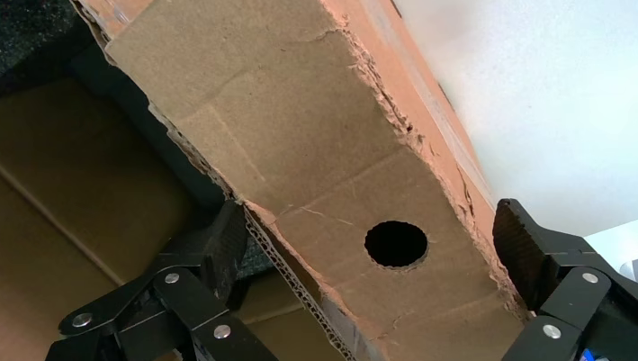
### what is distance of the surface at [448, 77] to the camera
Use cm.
33.4 cm

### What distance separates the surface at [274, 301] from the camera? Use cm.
45.1 cm

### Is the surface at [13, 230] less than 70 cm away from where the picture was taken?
yes

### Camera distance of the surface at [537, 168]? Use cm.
37.2 cm

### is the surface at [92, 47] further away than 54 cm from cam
no

